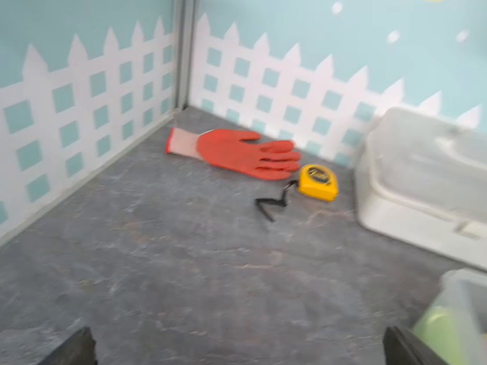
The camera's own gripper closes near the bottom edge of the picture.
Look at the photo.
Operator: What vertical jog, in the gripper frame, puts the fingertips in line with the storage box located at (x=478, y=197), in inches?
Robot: down 3.6 inches
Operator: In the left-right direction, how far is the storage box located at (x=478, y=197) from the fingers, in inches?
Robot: right 11.7 inches
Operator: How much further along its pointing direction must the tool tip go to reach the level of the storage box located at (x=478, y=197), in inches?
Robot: 9.9 inches
